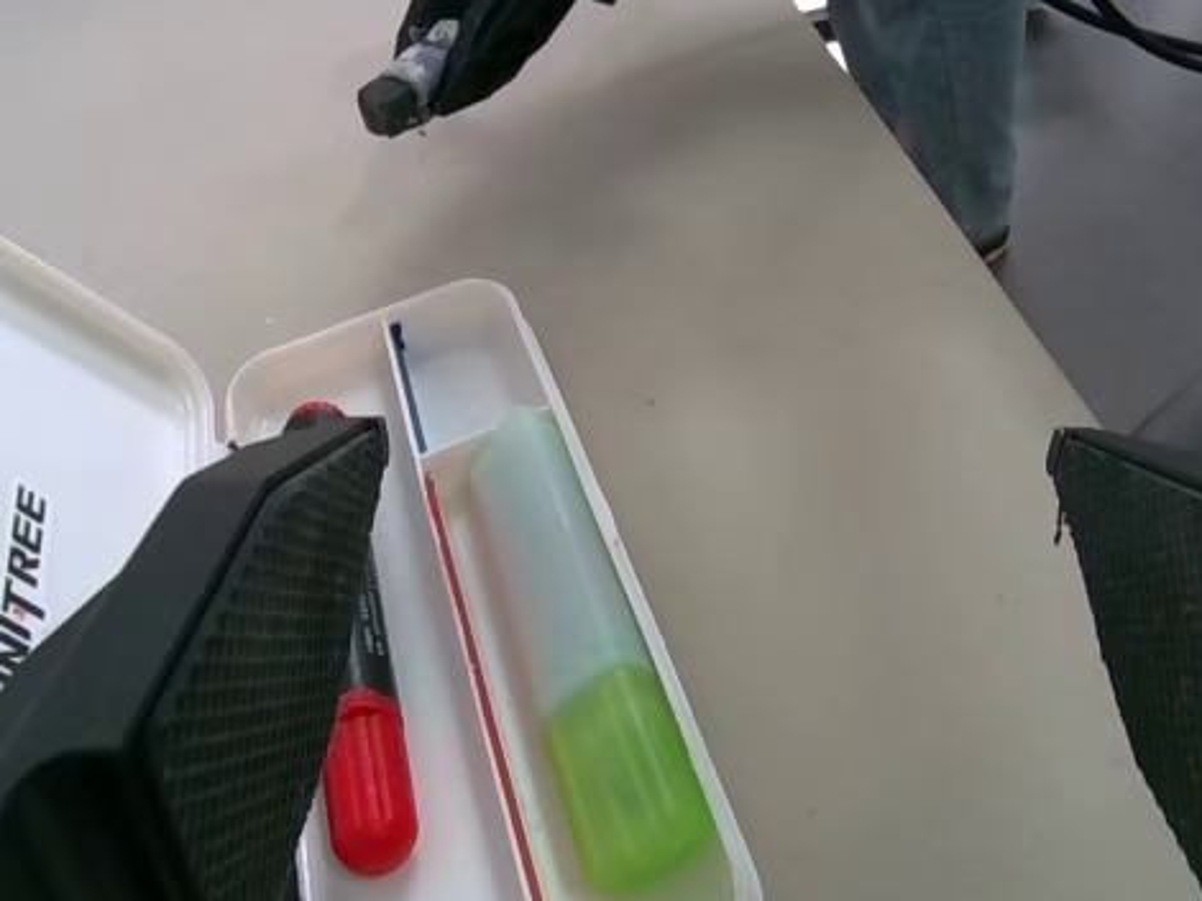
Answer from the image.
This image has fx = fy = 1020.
Grasp planning: width of the green marker at [592, 692]? Tell me briefly. Answer: 1.0 inches
Next, the distance between the red marker at [361, 728] and the green marker at [592, 692]. Tell me briefly. Answer: About 1.9 inches, straight-line.
